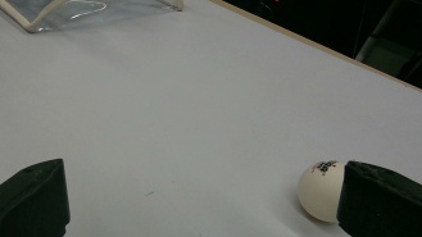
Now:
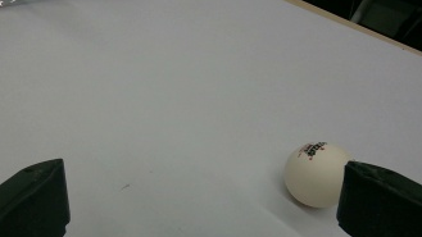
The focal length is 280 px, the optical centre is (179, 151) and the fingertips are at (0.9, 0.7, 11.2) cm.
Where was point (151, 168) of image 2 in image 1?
[173, 179]
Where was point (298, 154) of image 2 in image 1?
[311, 170]
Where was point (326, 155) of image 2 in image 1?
[337, 171]
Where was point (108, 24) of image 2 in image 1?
[133, 52]
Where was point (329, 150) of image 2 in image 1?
[340, 167]
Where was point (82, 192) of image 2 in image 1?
[108, 197]
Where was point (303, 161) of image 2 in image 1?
[316, 176]
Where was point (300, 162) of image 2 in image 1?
[313, 177]
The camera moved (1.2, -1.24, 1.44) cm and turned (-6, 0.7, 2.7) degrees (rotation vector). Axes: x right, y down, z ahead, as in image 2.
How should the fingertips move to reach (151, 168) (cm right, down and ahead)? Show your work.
Same point in image 1: (173, 179)
Lens distortion: small
Without the rotation = (173, 179) rotated by (6, -0.7, -2.7) degrees = (170, 150)
Disparity in x = 170 − 151 = 19 px
Pixels from centre = 170 − 179 = -9 px
Depth = (focal length × move right − pixels from centre × move ahead) / disparity = (280 × 1.2 − (-9) × 1.44) / 19 = (336 − (-12.96)) / 19 = 348.96 / 19 = 18.4 cm
Right of the camera = (x − centre x) × depth / focal length = (151 − 179) × 18.4 / 280 = -1.8 cm
Down from the camera = (y − centre y) × depth / focal length = (168 − 151) × 18.4 / 280 = 1.1 cm
Offset = (right, down, depth) − fingertips = (-1.8, 1.1, 18.4) − (0.9, 0.7, 11.2) = (-2.7, 0.4, 7.2) cm
Is that point where the fingertips would close? no
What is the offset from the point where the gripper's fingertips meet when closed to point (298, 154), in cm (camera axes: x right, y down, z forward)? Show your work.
Same point in image 1: (311, 170)
Lens distortion: small
Without the rotation = (311, 170) rotated by (6, -0.7, -2.7) degrees = (307, 135)
Disparity in y = 135 − 154 = -19 px
Pixels from centre = 135 − 151 = -16 px
Depth = (focal length × move down − pixels from centre × move ahead) / disparity = (280 × (-1.24) − (-16) × 1.44) / (-19) = (-347.2 − (-23.04)) / (-19) = -324.16 / (-19) = 17.1 cm
Right of the camera = (x − centre x) × depth / focal length = (298 − 179) × 17.1 / 280 = 7.3 cm
Down from the camera = (y − centre y) × depth / focal length = (154 − 151) × 17.1 / 280 = 0.2 cm
Offset = (right, down, depth) − fingertips = (7.3, 0.2, 17.1) − (0.9, 0.7, 11.2) = (6.4, -0.5, 5.9) cm
Is that point where the fingertips would close? no
